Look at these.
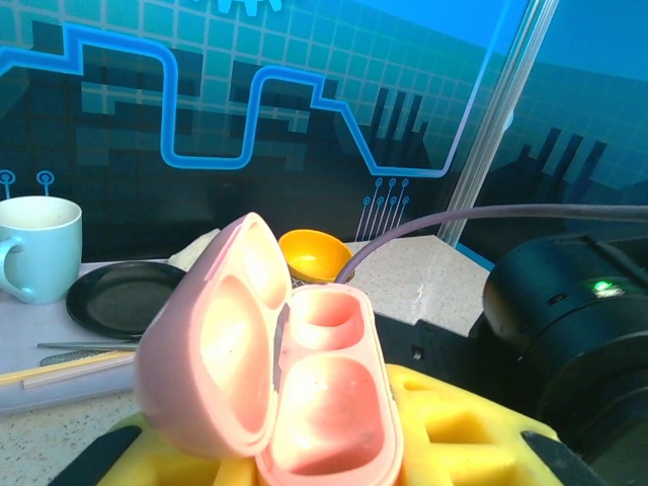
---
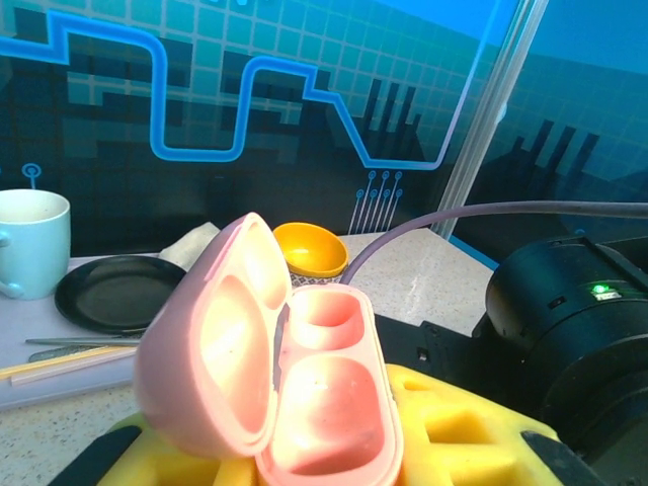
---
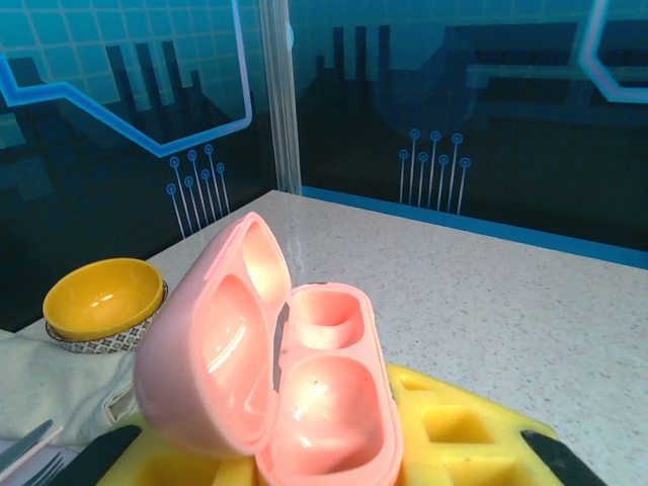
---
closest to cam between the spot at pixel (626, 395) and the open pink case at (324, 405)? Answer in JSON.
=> {"estimate": "open pink case at (324, 405)"}
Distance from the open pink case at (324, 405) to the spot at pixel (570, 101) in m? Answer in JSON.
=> {"estimate_m": 0.630}
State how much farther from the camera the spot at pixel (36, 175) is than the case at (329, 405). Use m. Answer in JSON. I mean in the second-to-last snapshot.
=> {"estimate_m": 0.391}
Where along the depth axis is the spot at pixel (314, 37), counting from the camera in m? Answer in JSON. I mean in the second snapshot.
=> {"estimate_m": 0.567}
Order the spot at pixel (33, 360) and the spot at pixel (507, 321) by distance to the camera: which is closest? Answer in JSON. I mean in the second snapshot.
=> {"estimate": "spot at pixel (507, 321)"}
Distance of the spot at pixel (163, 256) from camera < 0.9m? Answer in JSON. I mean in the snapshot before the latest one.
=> {"estimate": true}
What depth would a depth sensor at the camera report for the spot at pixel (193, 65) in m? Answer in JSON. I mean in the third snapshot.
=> {"estimate_m": 0.612}
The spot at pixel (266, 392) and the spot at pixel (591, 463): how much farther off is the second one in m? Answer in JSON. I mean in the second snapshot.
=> {"estimate_m": 0.048}
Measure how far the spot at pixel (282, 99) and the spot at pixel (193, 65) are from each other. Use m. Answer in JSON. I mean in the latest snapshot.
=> {"estimate_m": 0.199}
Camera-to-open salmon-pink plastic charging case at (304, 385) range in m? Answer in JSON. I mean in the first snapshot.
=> {"estimate_m": 0.068}
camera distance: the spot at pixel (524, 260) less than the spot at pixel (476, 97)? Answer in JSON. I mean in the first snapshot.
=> {"estimate": true}
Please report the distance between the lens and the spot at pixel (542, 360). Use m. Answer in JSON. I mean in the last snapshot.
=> {"estimate_m": 0.395}
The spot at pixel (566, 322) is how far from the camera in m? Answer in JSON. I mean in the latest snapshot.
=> {"estimate_m": 0.441}
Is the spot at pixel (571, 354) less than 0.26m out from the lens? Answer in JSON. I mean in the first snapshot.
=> {"estimate": true}
